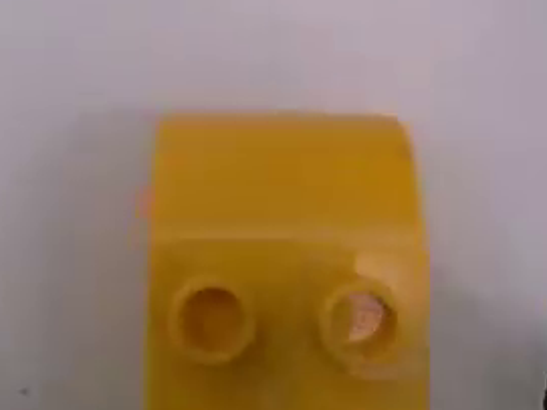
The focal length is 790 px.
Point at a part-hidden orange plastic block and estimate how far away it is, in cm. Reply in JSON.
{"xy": [289, 291], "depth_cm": 8.7}
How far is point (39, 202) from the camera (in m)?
0.112
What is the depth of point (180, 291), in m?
0.086
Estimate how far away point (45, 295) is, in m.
0.111
